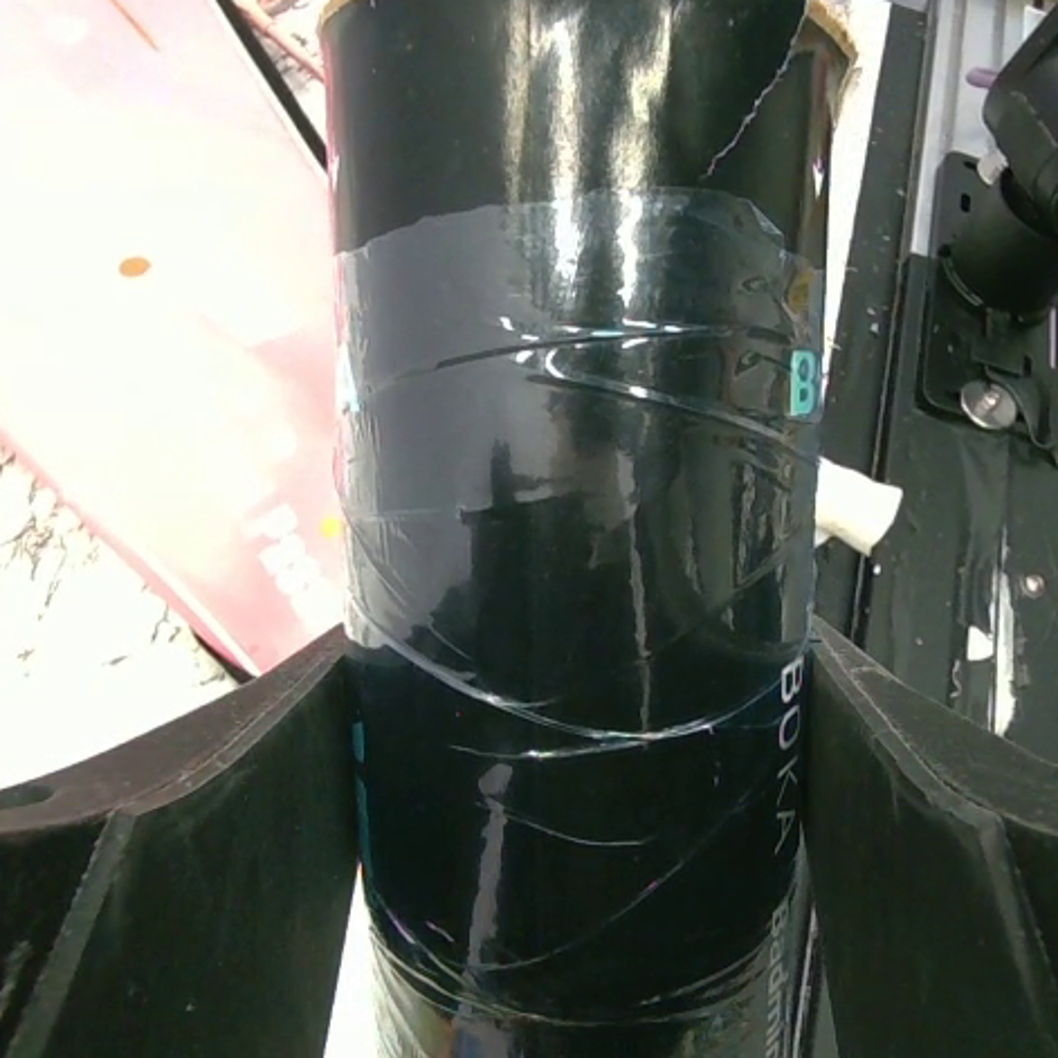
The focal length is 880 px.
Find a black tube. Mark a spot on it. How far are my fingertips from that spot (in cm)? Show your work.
Where the fingertips would meet: at (588, 640), depth ≈ 14.9 cm
Black tube: at (582, 194), depth ≈ 8.7 cm
Ahead = object depth − fingertip depth = 8.7 − 14.9 = -6.2 cm
Right of the fingertips ≈ 0.2 cm
Down from the fingertips ≈ -5.2 cm
Distance = √(ahead² + right² + down²) = √((-6.2)² + 0.2² + (-5.2)²) = 8.1 cm
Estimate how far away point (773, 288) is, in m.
0.097
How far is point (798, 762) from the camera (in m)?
0.119
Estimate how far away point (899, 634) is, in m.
0.386
